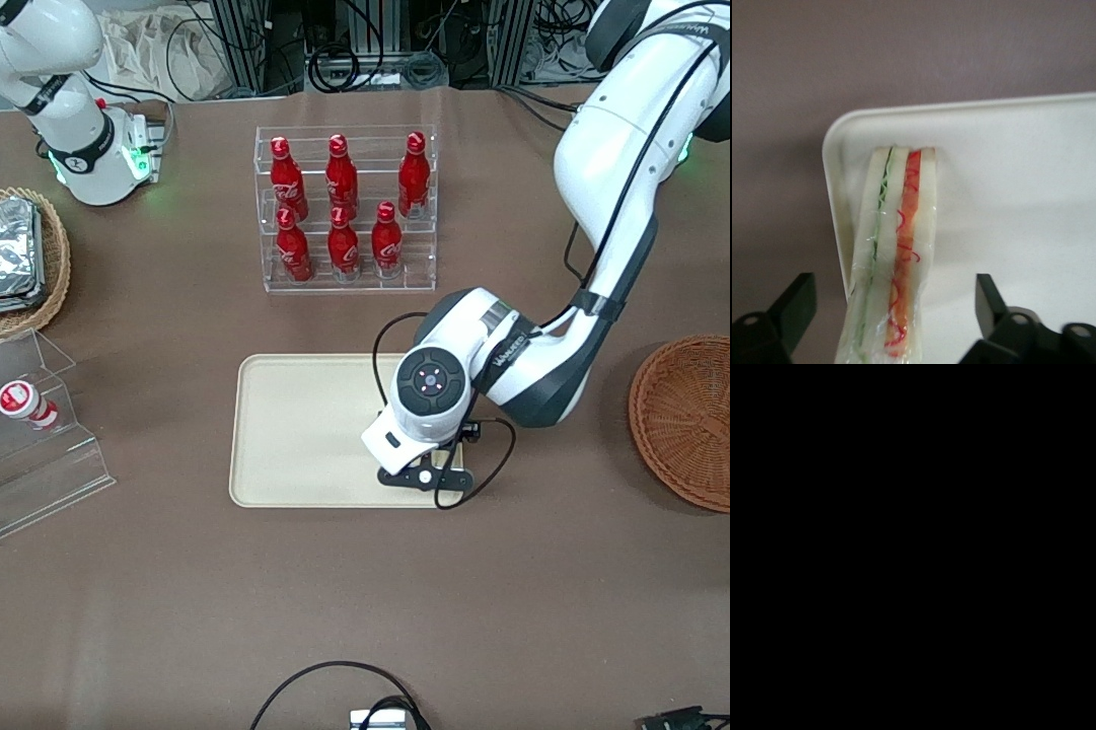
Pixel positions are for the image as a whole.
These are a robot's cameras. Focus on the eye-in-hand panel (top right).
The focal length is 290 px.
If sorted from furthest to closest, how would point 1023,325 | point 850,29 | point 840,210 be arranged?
point 840,210 → point 850,29 → point 1023,325

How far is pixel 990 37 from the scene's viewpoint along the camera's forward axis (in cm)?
21.0

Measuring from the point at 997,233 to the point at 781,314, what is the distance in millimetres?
181

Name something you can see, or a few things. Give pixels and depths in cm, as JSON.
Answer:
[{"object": "sandwich", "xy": [895, 250], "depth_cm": 17.9}, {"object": "cream tray", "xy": [1039, 174], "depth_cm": 23.4}]

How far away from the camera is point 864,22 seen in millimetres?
211

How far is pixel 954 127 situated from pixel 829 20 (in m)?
0.118

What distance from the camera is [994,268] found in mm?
256

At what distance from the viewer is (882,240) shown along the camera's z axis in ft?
0.600

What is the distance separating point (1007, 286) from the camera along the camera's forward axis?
260mm

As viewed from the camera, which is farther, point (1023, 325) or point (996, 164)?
point (996, 164)

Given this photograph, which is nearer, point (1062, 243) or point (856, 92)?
point (856, 92)

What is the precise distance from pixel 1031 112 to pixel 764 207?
0.230m

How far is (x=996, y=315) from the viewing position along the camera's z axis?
11.4 centimetres

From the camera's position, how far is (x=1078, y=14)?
20.4 centimetres

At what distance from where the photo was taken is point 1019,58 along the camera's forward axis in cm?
21.3

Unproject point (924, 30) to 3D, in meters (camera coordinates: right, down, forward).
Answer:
(0.008, -0.108, 0.211)

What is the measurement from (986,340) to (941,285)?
17.9 cm

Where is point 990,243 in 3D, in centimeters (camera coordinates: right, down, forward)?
(6.5, 5.3, 25.0)
